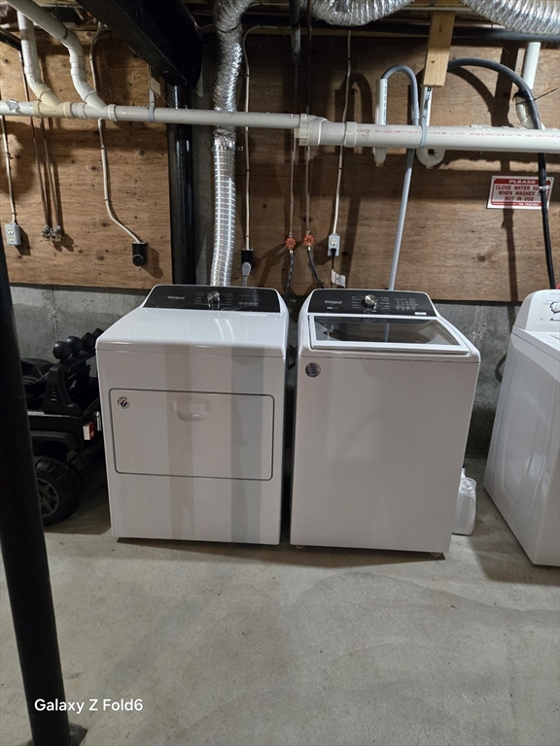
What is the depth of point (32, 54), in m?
2.106
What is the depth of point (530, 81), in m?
2.100
